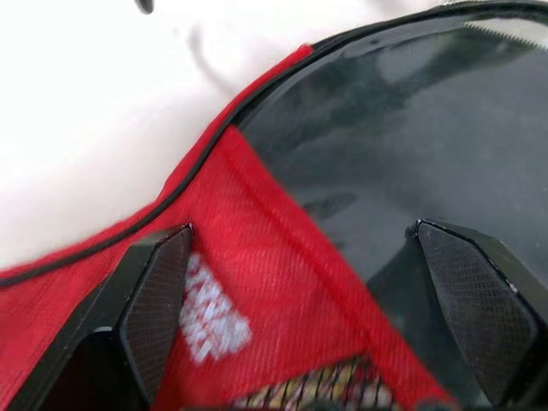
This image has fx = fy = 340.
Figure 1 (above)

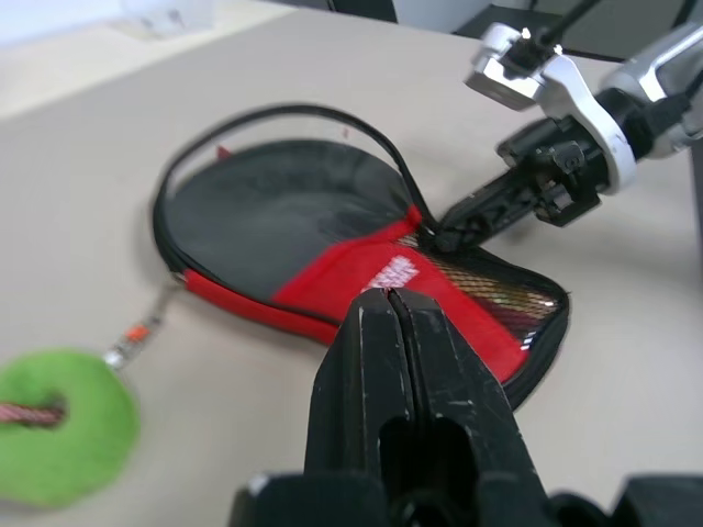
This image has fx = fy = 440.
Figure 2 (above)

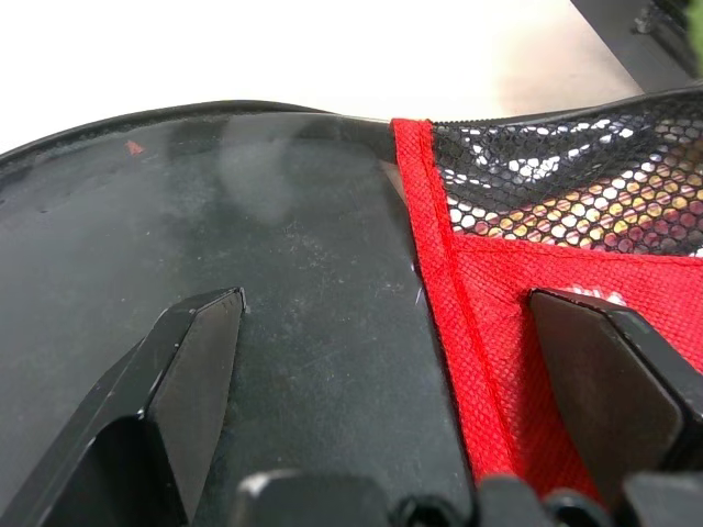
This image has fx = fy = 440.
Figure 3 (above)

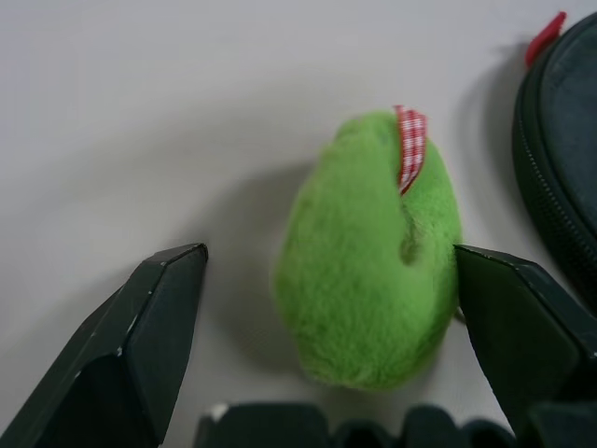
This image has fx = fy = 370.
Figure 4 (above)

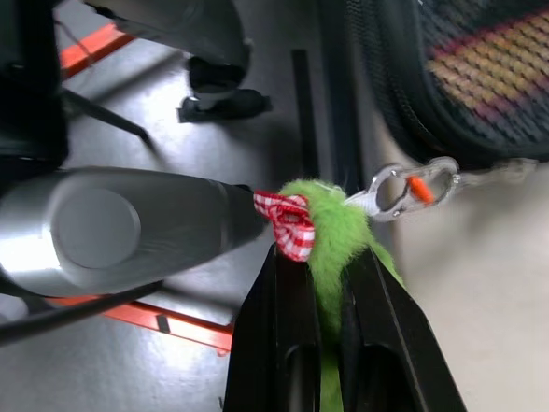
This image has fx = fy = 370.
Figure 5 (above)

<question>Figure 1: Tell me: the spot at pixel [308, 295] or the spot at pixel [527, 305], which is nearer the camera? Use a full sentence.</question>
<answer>From the camera's viewpoint, the closer of the spot at pixel [308, 295] and the spot at pixel [527, 305] is the spot at pixel [527, 305].</answer>
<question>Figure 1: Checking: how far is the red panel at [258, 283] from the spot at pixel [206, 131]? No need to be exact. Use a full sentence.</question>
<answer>A straight line from the red panel at [258, 283] to the spot at pixel [206, 131] would be 6 cm long.</answer>
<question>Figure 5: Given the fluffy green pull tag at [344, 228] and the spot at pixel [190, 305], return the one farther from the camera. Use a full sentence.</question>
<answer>Depth comparison of the fluffy green pull tag at [344, 228] and the spot at pixel [190, 305]: the farther is the spot at pixel [190, 305].</answer>
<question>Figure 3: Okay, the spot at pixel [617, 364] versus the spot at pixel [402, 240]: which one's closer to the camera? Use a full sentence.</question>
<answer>Between the spot at pixel [402, 240] and the spot at pixel [617, 364], the nearer to the camera turns out to be the spot at pixel [617, 364].</answer>
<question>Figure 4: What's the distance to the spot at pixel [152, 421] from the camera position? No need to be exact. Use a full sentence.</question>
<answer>From the lens, the spot at pixel [152, 421] is about 6 cm away.</answer>
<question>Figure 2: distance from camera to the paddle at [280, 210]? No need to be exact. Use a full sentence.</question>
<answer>From where the picture was taken, the paddle at [280, 210] is about 31 cm away.</answer>
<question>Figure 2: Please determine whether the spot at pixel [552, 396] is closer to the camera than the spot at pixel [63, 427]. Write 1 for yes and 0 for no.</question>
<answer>0</answer>
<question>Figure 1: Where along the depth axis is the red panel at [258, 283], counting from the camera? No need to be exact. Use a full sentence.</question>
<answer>The photo places the red panel at [258, 283] at a depth of 9 cm.</answer>
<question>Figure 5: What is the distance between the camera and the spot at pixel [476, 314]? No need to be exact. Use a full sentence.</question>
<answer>The distance from the camera to the spot at pixel [476, 314] is 15 cm.</answer>
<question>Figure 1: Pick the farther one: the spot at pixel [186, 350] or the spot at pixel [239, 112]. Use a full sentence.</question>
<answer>Checking the spot at pixel [186, 350] against the spot at pixel [239, 112], the farther from the camera turns out to be the spot at pixel [239, 112].</answer>
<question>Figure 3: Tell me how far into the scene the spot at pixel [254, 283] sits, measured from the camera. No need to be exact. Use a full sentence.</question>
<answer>The spot at pixel [254, 283] lies at roughly 11 cm from the camera.</answer>
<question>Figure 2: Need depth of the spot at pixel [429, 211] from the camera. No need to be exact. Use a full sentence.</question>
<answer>The range from the camera to the spot at pixel [429, 211] is 30 cm.</answer>
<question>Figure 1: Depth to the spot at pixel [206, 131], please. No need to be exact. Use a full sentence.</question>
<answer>The camera is separated from the spot at pixel [206, 131] by 12 cm.</answer>
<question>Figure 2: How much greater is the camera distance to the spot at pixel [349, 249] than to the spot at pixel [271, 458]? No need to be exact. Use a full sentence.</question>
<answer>Subtracting the depth of the spot at pixel [271, 458] from that of the spot at pixel [349, 249] gives 7 cm.</answer>
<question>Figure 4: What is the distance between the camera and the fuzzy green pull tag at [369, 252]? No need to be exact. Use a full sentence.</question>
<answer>The depth of the fuzzy green pull tag at [369, 252] is 7 cm.</answer>
